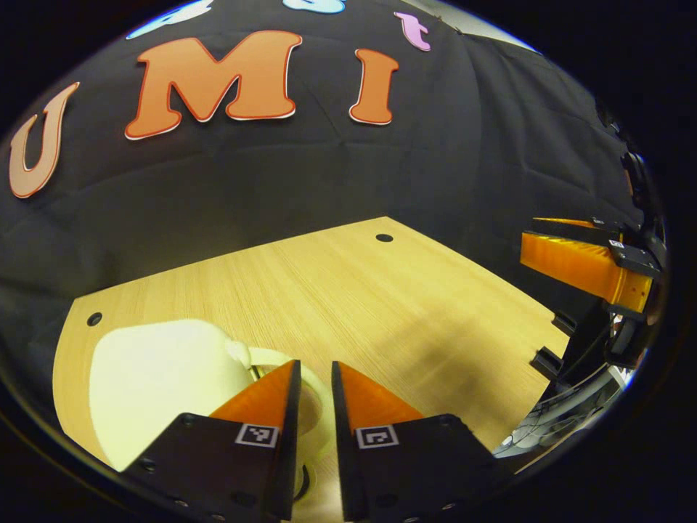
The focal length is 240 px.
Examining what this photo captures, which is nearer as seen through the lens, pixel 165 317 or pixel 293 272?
pixel 165 317

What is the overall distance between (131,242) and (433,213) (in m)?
0.984

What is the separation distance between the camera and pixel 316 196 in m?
0.634

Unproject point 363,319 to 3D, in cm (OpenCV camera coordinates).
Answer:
(3.2, 13.1, 44.8)

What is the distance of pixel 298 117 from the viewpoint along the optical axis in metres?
0.450

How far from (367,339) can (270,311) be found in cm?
20.8

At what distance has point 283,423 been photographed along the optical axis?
0.209 feet

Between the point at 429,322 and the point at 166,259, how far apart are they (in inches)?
26.66

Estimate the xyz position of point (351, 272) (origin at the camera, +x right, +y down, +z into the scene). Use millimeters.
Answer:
(9, 32, 573)

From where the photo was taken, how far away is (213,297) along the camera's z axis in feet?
1.529

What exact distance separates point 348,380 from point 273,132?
562mm

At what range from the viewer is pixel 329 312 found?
46.2cm

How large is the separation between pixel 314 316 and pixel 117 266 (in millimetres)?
568

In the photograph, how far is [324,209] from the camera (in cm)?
67.7

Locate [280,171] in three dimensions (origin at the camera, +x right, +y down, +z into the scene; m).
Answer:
(-0.164, -0.261, 0.527)

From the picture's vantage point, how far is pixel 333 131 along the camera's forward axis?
52.9cm

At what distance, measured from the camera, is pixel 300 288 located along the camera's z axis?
0.520 meters

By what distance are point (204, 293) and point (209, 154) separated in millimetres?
374

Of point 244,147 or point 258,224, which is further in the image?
point 258,224

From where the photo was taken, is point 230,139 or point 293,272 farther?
point 293,272

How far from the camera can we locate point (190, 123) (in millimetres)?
319
